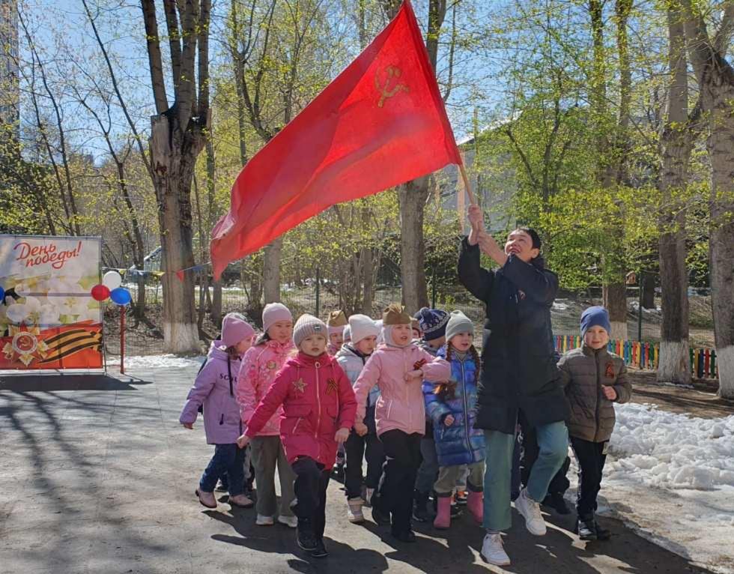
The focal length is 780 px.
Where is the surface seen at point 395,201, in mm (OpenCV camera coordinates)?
(875, -2648, 24391)

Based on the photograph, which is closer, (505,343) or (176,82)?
(505,343)

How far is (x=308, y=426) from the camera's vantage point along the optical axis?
16.7ft

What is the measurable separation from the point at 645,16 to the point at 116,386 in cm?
1049

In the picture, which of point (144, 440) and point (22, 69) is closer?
point (144, 440)

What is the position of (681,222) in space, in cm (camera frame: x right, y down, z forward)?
(533, -110, 1328)

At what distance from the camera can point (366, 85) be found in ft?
18.0

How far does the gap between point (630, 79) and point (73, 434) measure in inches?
469

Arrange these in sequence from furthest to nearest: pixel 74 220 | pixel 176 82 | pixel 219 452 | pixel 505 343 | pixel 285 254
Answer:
pixel 285 254, pixel 74 220, pixel 176 82, pixel 219 452, pixel 505 343

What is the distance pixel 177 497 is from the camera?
6.18 metres

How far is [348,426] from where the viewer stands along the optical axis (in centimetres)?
510

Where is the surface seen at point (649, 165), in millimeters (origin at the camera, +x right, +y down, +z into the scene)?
(6449, -2776, 17859)

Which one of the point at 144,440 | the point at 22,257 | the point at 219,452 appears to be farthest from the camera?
the point at 22,257

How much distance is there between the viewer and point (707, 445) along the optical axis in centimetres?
765

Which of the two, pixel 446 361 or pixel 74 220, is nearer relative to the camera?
pixel 446 361

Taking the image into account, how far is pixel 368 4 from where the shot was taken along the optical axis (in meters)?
18.4

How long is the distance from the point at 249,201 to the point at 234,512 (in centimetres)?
232

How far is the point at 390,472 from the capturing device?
531cm

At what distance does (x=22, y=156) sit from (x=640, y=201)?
79.8 feet

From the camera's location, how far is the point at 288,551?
4.93m

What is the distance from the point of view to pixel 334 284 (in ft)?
93.2

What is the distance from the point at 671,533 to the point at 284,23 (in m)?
17.9

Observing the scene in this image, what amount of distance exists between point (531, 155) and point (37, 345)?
36.7ft
